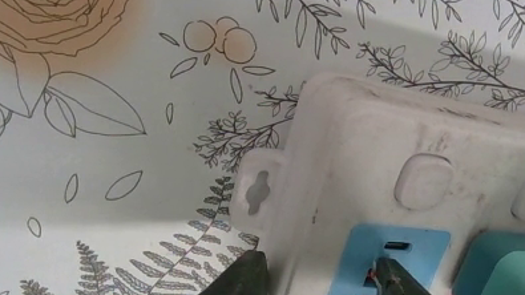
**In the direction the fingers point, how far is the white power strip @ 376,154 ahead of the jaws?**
1.1 centimetres

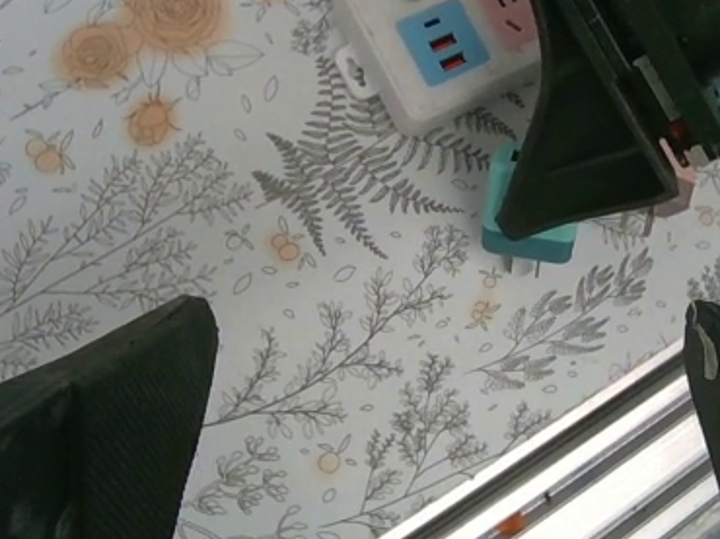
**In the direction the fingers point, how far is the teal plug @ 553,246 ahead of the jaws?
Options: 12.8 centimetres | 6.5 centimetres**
12.8 centimetres

